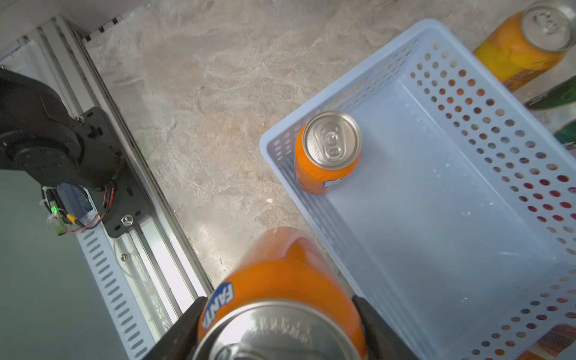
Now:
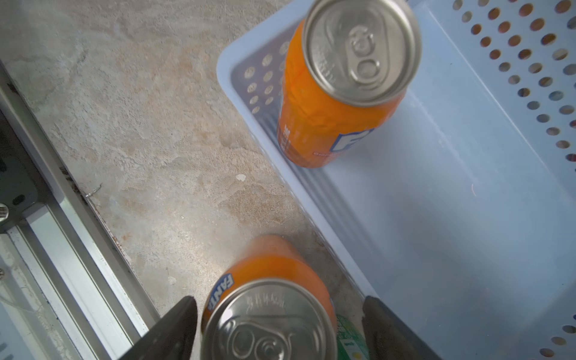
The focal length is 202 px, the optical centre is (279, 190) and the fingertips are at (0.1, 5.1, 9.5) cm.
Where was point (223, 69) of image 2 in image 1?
[262, 144]
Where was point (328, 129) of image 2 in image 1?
[317, 178]
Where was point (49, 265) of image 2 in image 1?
[150, 254]
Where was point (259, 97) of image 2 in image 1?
[282, 152]
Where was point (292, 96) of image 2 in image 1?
[298, 161]
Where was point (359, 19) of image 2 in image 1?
[331, 128]
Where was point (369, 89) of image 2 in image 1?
[335, 161]
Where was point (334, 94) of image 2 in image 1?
[317, 164]
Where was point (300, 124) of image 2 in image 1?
[303, 173]
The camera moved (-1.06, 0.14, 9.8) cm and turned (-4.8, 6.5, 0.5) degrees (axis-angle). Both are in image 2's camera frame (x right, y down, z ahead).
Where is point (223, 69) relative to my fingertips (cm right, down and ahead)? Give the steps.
Match in image 1: (262, 144)
Lens distortion: small
With the camera's turn undone = (262, 144) rotated by (4.8, -6.5, -0.5) degrees = (237, 125)
Disparity in y = 125 − 69 = 56 px
Pixels from centre = 125 − 190 = -65 px
Depth = (focal length × move down − pixels from centre × move ahead) ÷ disparity = (202 × 0.14 − (-65) × 9.8) ÷ 56 = (28.28 − (-637)) ÷ 56 = 665.28 ÷ 56 = 11.9 cm
Right of the camera ≈ -3.3 cm
Down from the camera ≈ -6.7 cm
From the fingertips = (right, down, depth) − fingertips = (-3.3, -6.7, 11.9) − (0.1, 5.1, 9.5) = (-3.4, -11.8, 2.4) cm
Would the fingertips close on that exact spot? no
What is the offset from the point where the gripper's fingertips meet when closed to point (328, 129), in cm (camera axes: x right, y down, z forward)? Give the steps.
Match in image 1: (317, 178)
Lens distortion: small
With the camera's turn undone = (317, 178) rotated by (4.8, -6.5, -0.5) degrees = (294, 161)
Disparity in x = 294 − 328 = -34 px
Pixels from centre = 294 − 279 = 15 px
Depth = (focal length × move right − pixels from centre × move ahead) ÷ disparity = (202 × (-1.06) − 15 × 9.8) ÷ (-34) = (-214.12 − 147) ÷ (-34) = -361.12 ÷ (-34) = 10.6 cm
Right of the camera ≈ 2.6 cm
Down from the camera ≈ -3.0 cm
From the fingertips = (right, down, depth) − fingertips = (2.6, -3.0, 10.6) − (0.1, 5.1, 9.5) = (2.5, -8.1, 1.1) cm
Would the fingertips close on that exact spot? no
